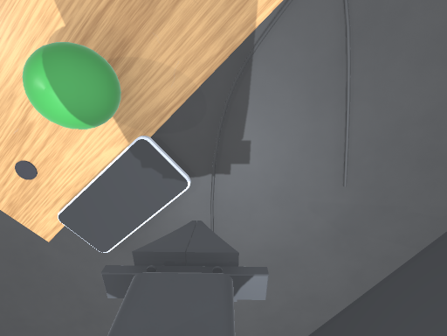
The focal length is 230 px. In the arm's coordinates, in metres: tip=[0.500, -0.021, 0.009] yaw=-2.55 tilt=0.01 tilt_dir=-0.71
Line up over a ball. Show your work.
Ball: pixel (71, 85)
Where the gripper would land: (205, 179)
Gap right in the picture ≈ -0.082 m
Gap up in the picture ≈ 0.096 m
Picture right, in the arm's axes = (cos(yaw), sin(yaw)) = (cos(-2.55), sin(-2.55)) = (-0.830, -0.558)
Picture up, in the arm's axes = (-sin(yaw), cos(yaw)) = (0.558, -0.830)
Move = gap right × picture right + gap up × picture up = -0.082 × (-0.830, -0.558) + 0.096 × (0.558, -0.830) = (0.122, -0.034) m
New position = tip + move = (0.500, -0.021) + (0.122, -0.034) = (0.622, -0.055) m
Distance to move = √(0.122² + (-0.034)²) = 0.127 m
Lined up already (within 0.02 m)? 0.127 ≥ 0.02, so no
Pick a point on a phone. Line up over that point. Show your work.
Phone: pixel (125, 195)
Where the gripper would land: (205, 179)
Gap right in the picture ≈ -0.085 m
Gap up in the picture ≈ -0.016 m
Picture right, in the arm's axes = (cos(yaw), sin(yaw)) = (cos(-2.55), sin(-2.55)) = (-0.830, -0.558)
Picture up, in the arm's axes = (-sin(yaw), cos(yaw)) = (0.558, -0.830)
Move = gap right × picture right + gap up × picture up = -0.085 × (-0.830, -0.558) + (-0.016) × (0.558, -0.830) = (0.062, 0.061) m
New position = tip + move = (0.500, -0.021) + (0.062, 0.061) = (0.562, 0.040) m
Distance to move = √(0.062² + 0.061²) = 0.087 m
Lined up already (within 0.02 m)? 0.087 ≥ 0.02, so no
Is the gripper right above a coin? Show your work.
Coin: pixel (25, 169)
Where the gripper would land: (205, 179)
Gap right in the picture ≈ -0.189 m
Gap up in the picture ≈ 0.009 m
Picture right, in the arm's axes = (cos(yaw), sin(yaw)) = (cos(-2.55), sin(-2.55)) = (-0.830, -0.558)
Picture up, in the arm's axes = (-sin(yaw), cos(yaw)) = (0.558, -0.830)
Move = gap right × picture right + gap up × picture up = -0.189 × (-0.830, -0.558) + 0.009 × (0.558, -0.830) = (0.162, 0.098) m
New position = tip + move = (0.500, -0.021) + (0.162, 0.098) = (0.662, 0.077) m
Distance to move = √(0.162² + 0.098²) = 0.189 m
Lined up (within 0.02 m)? 0.189 ≥ 0.02, so no
